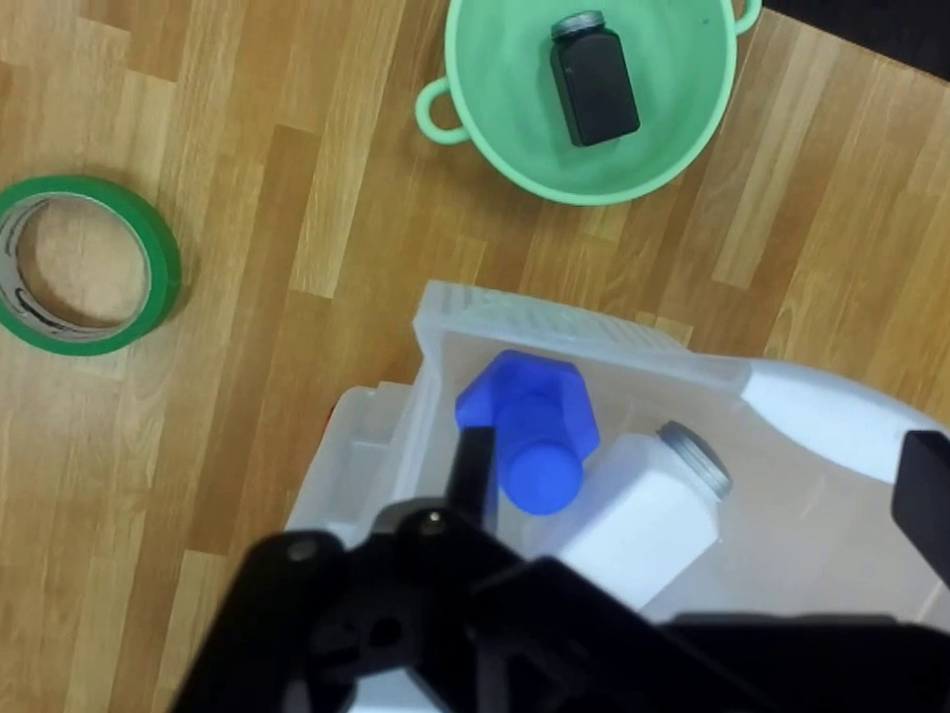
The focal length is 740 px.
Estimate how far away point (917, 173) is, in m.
0.49
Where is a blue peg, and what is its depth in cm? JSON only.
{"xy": [535, 431], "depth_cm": 20.4}
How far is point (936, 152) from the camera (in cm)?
49.3
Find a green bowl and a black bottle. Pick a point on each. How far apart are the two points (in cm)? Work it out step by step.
Green bowl: at (688, 101), depth ≈ 44.0 cm
Black bottle: at (597, 87), depth ≈ 41.0 cm
Offset in the image plane ≈ 5.6 cm
Depth offset = 44.0 - 41.0 = 3.0 cm
Total distance = sqrt(offset in the image plane^2 + depth offset^2) = sqrt(5.6^2 + 3.0^2) = 6.4 cm
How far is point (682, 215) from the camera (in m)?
0.48
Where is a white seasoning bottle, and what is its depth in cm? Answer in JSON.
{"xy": [646, 516], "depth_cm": 22.9}
